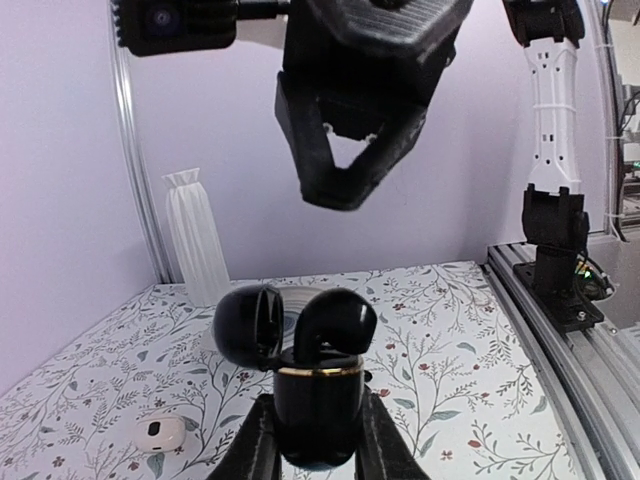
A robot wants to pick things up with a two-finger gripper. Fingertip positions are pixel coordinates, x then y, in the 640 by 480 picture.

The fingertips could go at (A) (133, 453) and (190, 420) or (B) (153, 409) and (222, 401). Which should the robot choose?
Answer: A

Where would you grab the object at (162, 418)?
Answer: [[130, 455], [195, 421]]

